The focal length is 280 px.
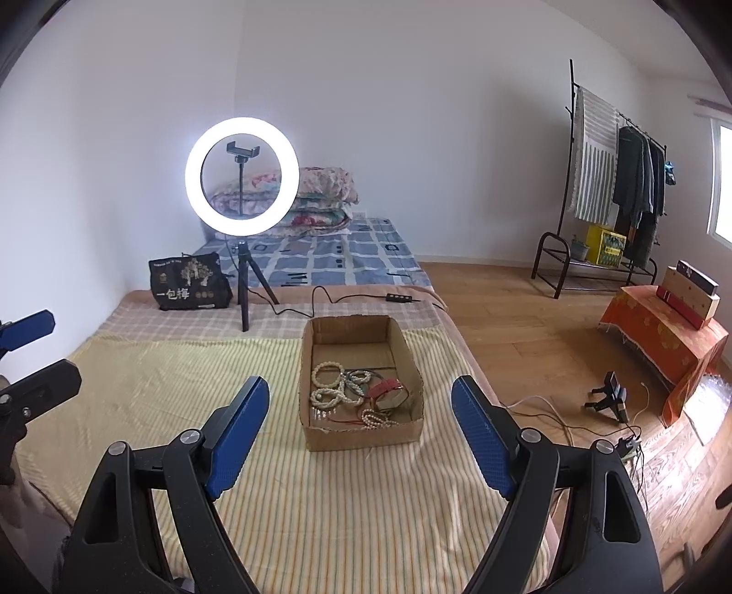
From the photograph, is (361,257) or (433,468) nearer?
(433,468)

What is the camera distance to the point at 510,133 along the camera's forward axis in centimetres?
146.6

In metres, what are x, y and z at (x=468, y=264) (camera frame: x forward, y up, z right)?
(1.919, 0.283, 0.784)

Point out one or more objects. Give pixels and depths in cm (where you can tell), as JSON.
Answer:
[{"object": "orange-covered stand", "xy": [664, 329]}, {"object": "striped yellow cloth", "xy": [183, 379], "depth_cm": 44.2}, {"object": "black bag", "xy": [190, 283], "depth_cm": 64.1}, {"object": "shallow cardboard box", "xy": [407, 381]}, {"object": "cable", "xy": [313, 301]}, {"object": "clothes rack", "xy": [567, 182]}]

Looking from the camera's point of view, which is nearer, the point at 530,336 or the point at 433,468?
the point at 433,468

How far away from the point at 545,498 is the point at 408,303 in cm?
68.3

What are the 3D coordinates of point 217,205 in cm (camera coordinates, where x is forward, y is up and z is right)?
(117.4, 47.2, -68.5)

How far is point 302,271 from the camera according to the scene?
3.101 feet

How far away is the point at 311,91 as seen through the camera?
1.331 meters

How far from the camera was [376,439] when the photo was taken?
13.40 inches

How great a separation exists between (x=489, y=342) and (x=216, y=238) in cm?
139.7

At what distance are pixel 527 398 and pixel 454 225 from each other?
1.316 m

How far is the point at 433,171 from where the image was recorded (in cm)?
162.6

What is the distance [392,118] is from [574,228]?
4.984 feet

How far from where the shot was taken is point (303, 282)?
865 millimetres

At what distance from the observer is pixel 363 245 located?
122.6cm

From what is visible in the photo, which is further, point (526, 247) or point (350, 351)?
point (526, 247)

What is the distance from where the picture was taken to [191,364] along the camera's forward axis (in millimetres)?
481
